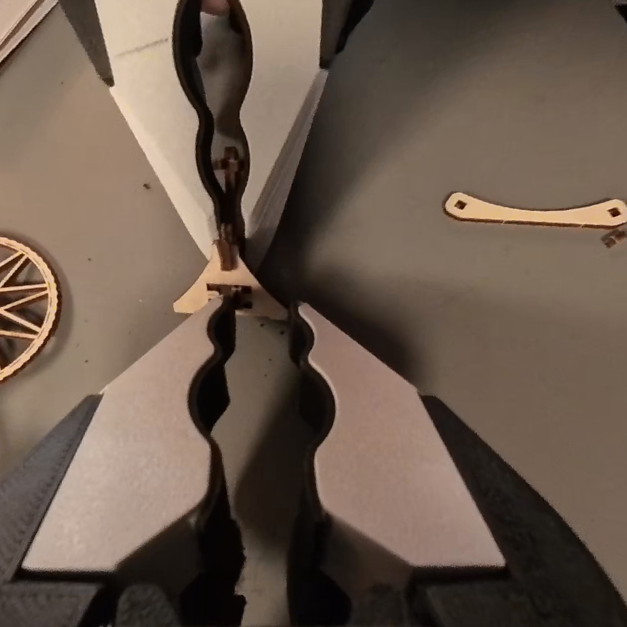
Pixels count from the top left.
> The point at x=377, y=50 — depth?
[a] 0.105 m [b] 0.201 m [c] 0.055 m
[b]
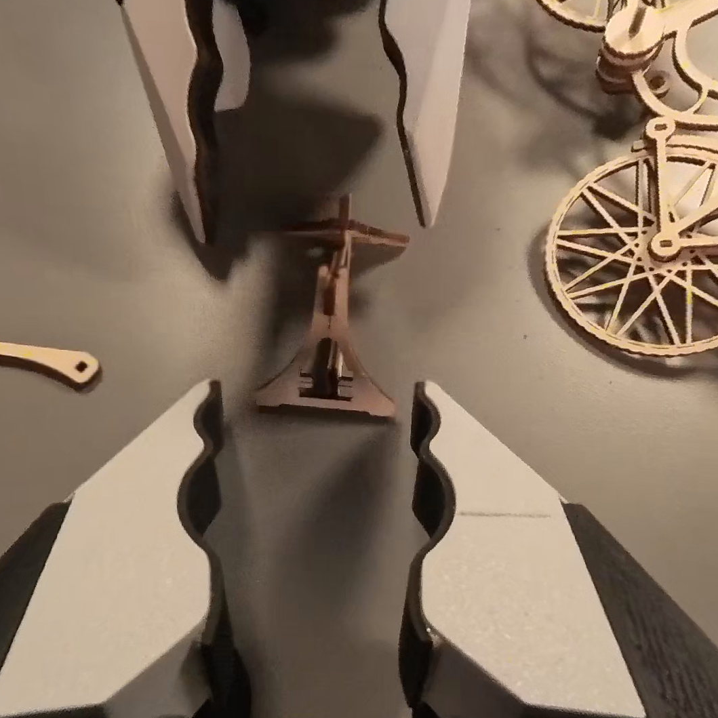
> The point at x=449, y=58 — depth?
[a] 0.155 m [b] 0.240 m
[a]
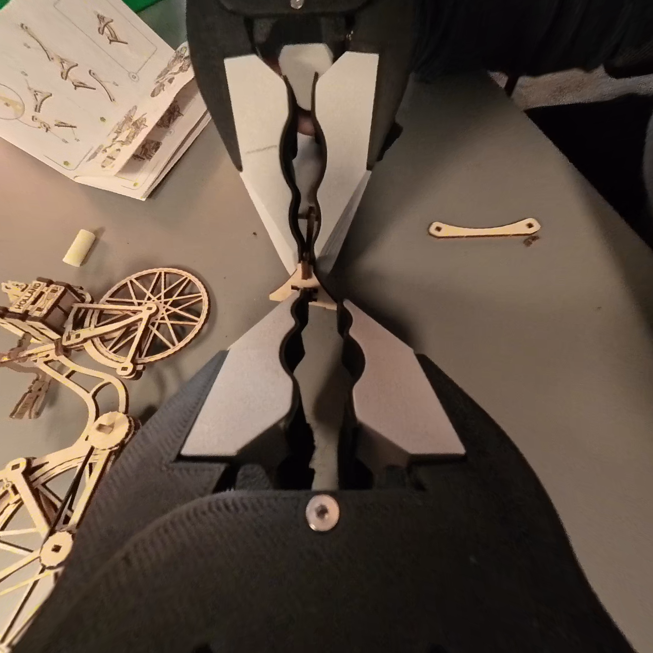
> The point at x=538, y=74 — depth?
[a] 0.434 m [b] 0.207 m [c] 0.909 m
[b]
